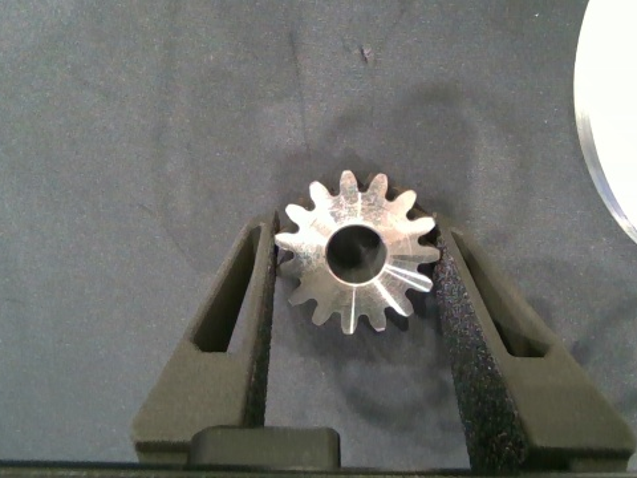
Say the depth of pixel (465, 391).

Its depth is about 9.4 centimeters.

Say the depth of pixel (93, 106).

Its depth is about 13.2 centimeters.

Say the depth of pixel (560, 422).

Its depth is about 6.6 centimeters.

